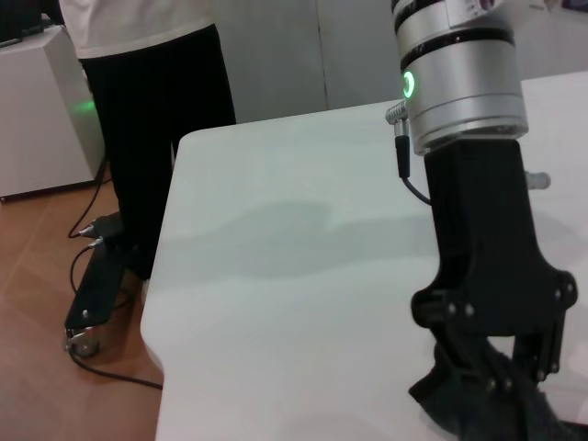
What's the camera depth reading for point 472,192?

Maybe 29.5cm.

Which one's further back, point 414,412 or point 201,244?

I think point 201,244.

Which is nearer in depth, point 461,206 or point 417,277?

Point 461,206, by the look of it.

Looking at this photo, what's the depth of point 512,184?

Point 512,184 sits about 30.0cm away.

If I'm looking through this camera, how far away is point 569,344?

36.5cm, roughly.

Next, the distance between point 414,412 and point 569,344.

approx 11.6cm

